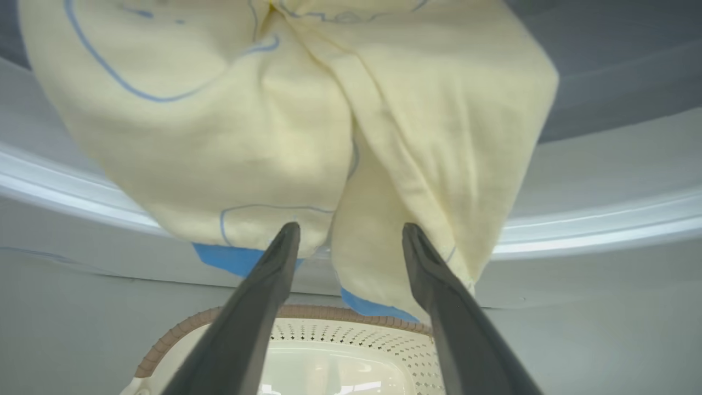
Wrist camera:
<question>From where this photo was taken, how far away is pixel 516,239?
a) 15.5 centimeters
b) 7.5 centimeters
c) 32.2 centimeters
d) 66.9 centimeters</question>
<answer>a</answer>
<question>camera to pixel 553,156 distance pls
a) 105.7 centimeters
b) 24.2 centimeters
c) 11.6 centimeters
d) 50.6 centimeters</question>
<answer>c</answer>
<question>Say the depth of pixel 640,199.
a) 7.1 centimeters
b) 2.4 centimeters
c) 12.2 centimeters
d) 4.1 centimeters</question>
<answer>c</answer>
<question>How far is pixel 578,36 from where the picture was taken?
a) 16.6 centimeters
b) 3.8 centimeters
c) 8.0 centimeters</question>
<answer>c</answer>
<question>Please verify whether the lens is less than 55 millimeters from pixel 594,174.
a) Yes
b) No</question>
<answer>b</answer>
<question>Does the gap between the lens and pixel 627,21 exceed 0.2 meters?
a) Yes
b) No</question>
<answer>b</answer>
